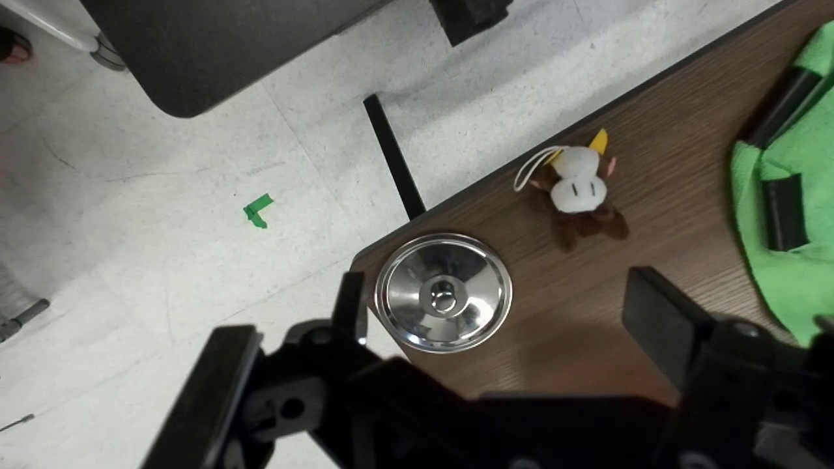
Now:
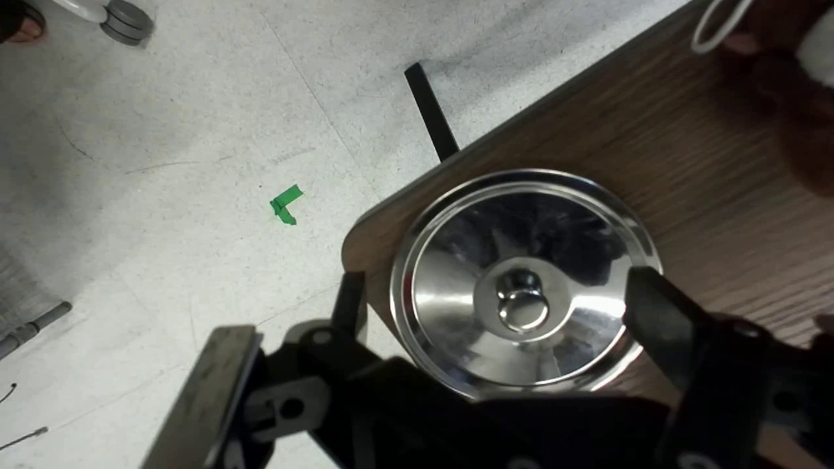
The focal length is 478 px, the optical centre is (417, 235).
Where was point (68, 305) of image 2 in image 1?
[46, 302]
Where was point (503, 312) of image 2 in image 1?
[433, 303]
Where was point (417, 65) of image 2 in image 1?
[374, 96]
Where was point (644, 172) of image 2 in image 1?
[499, 235]
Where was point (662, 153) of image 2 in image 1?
[507, 226]
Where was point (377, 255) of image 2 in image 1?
[370, 273]
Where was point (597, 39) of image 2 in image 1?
[520, 81]
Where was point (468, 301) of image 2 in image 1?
[416, 297]
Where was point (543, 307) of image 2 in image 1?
[453, 301]
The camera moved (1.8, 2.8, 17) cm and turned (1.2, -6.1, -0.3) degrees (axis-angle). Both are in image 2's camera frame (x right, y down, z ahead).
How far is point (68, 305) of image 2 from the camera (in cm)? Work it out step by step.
Match in image 1: (46, 302)
Lens distortion: small
Corrected for the turn = (46, 302) rotated by (-1.2, 6.1, 0.3) degrees = (120, 305)
Disparity in x = 120 - 68 = 52 px
Pixels from centre = 120 - 417 = -297 px
Depth = (focal length * move right - pixels from centre * move ahead) / disparity = (478 * 1.8 - (-297) * 17) / 52 = (860.4 - (-5049)) / 52 = 5909.4 / 52 = 113.6 cm
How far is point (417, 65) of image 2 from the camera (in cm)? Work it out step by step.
Match in image 1: (374, 96)
Lens distortion: small
Corrected for the turn = (374, 96) rotated by (-1.2, 6.1, 0.3) degrees = (426, 107)
Disparity in y = 107 - 65 = 42 px
Pixels from centre = 107 - 235 = -128 px
Depth = (focal length * move down - pixels from centre * move ahead) / disparity = (478 * 2.8 - (-128) * 17) / 42 = (1338.4 - (-2176)) / 42 = 3514.4 / 42 = 83.7 cm
